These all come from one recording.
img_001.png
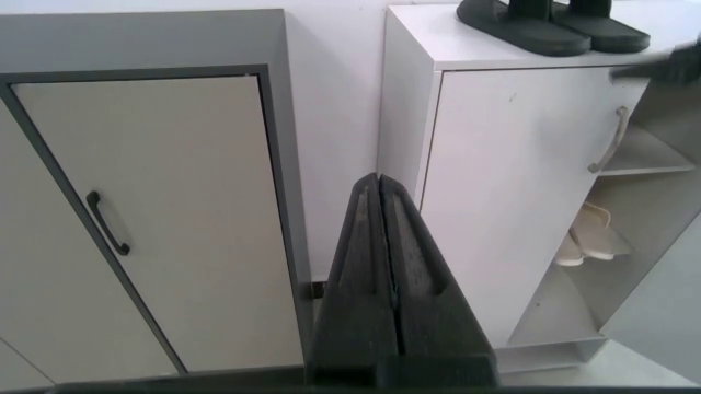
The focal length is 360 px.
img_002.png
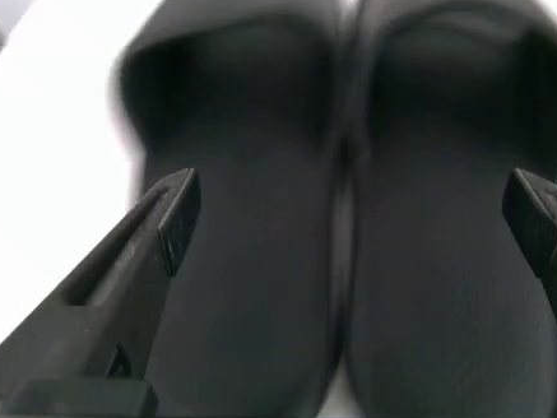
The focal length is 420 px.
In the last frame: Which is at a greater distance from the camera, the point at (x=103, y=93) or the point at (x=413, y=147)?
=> the point at (x=103, y=93)
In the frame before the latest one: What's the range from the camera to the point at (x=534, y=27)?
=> 35.9cm
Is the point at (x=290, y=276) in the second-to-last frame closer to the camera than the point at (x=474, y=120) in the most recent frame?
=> nope
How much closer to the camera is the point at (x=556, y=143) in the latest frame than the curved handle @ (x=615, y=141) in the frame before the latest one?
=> 18.4cm
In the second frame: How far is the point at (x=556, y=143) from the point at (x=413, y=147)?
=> 7.1cm
